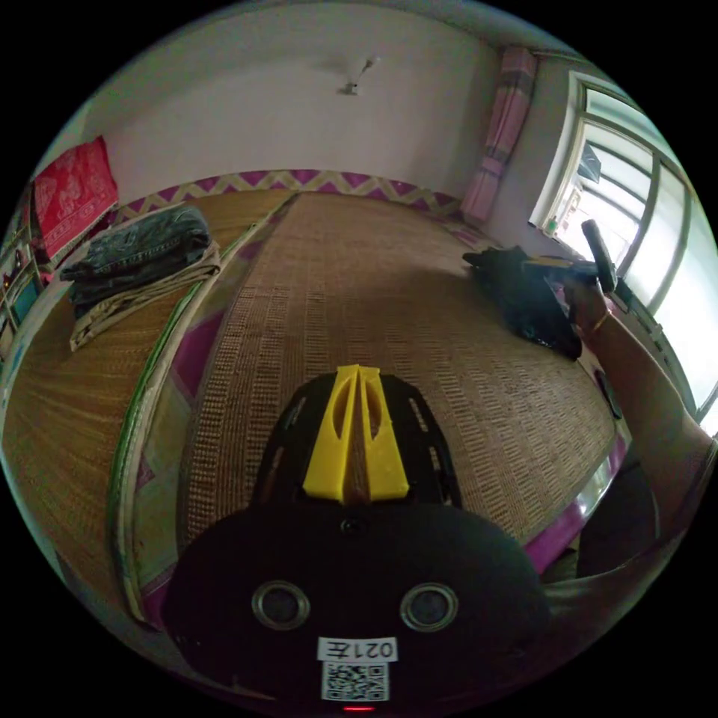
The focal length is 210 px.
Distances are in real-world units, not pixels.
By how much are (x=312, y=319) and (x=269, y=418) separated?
19.0cm

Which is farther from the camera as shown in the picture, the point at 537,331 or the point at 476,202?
the point at 476,202

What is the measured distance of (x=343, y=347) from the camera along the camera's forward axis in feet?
1.075

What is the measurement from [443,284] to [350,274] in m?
0.266

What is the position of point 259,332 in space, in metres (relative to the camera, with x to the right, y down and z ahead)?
(-0.169, -0.055, 0.316)

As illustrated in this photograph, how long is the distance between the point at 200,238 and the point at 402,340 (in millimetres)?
435

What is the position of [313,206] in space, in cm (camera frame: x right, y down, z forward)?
(-27.8, -87.1, 93.7)

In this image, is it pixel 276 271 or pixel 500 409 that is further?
pixel 276 271

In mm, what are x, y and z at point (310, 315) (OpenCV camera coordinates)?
(-95, -91, 363)

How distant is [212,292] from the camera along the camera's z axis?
14.57 inches

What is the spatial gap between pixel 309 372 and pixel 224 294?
283mm

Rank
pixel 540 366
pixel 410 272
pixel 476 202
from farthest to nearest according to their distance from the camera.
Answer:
pixel 476 202 > pixel 410 272 > pixel 540 366

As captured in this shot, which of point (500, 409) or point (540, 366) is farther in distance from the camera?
point (540, 366)

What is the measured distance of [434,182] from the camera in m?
1.349

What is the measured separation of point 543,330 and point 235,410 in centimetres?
69.8

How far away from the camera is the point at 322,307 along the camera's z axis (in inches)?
15.09

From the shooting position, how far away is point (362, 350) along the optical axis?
0.331 metres

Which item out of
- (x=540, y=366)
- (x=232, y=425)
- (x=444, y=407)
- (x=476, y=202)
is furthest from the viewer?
(x=476, y=202)

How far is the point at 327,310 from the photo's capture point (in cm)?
37.9

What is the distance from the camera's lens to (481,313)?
49.5 centimetres

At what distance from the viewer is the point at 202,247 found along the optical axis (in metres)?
0.299

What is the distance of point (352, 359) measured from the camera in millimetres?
315

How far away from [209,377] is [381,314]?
0.317 m
